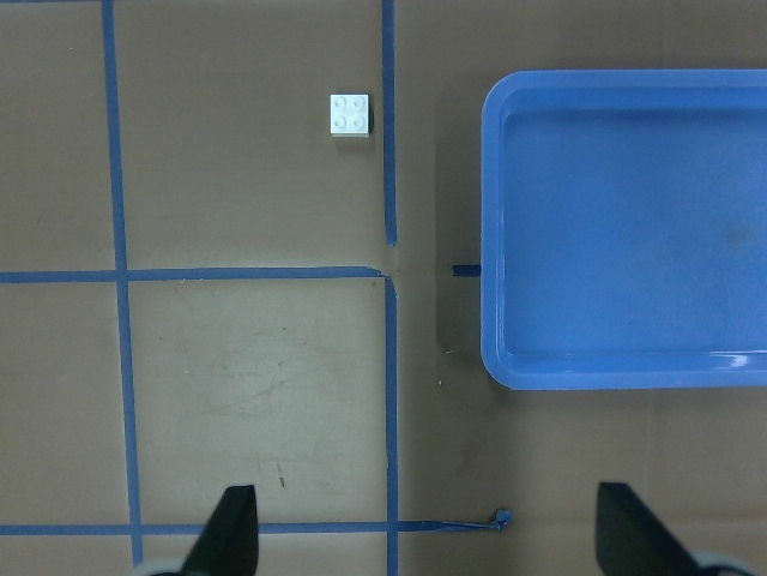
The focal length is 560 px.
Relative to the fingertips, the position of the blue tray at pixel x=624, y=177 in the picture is higher.
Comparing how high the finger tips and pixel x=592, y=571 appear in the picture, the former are higher.
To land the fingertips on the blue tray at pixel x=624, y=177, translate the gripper 195mm to the right, 119mm up and 346mm forward.
